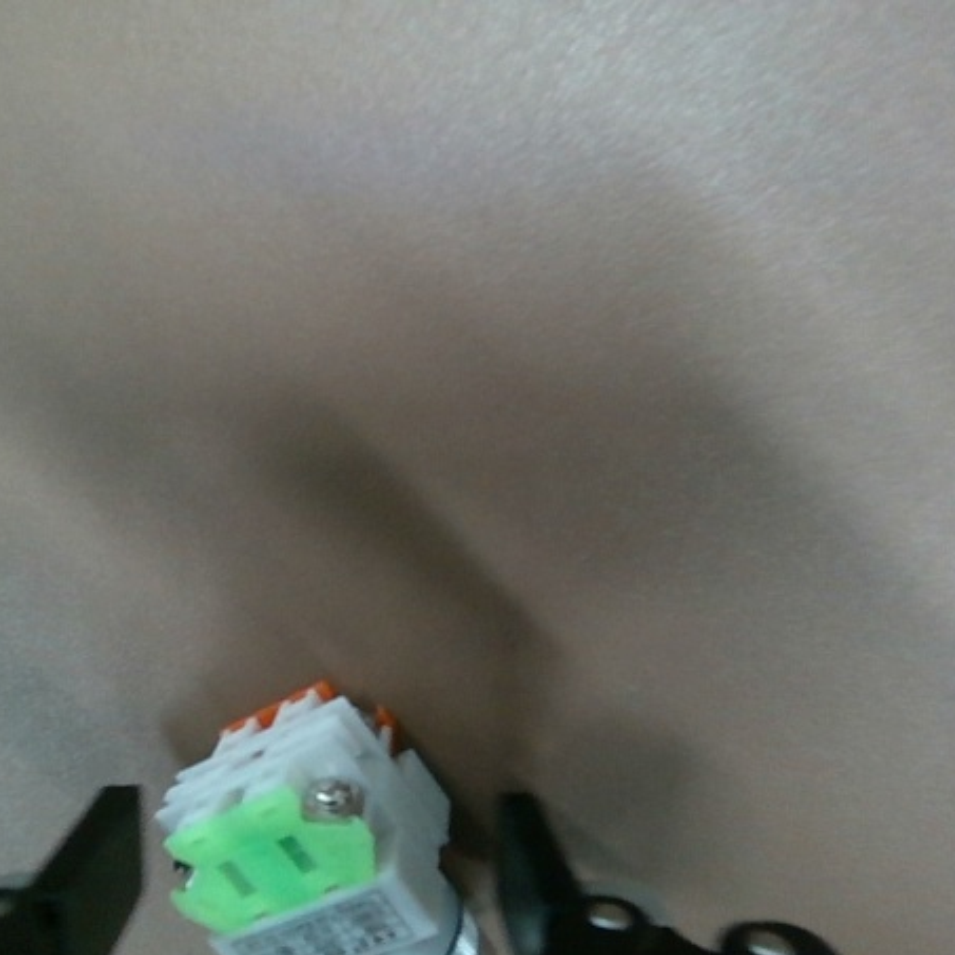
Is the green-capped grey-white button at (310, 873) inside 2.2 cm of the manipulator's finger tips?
No
